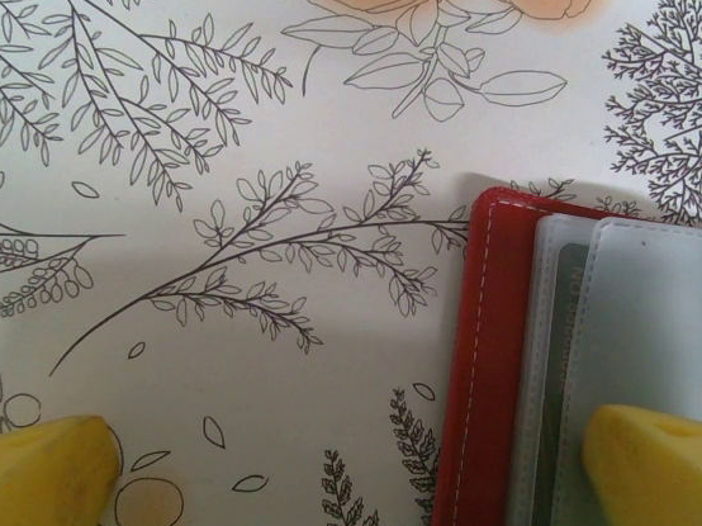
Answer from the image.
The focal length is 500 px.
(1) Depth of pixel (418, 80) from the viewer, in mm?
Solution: 108
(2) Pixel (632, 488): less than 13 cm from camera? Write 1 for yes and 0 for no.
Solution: 1
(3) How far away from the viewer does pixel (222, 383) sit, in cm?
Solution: 9.8
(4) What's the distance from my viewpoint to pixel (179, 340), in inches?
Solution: 3.8
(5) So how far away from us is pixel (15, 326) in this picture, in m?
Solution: 0.094
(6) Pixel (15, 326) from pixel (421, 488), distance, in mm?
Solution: 86
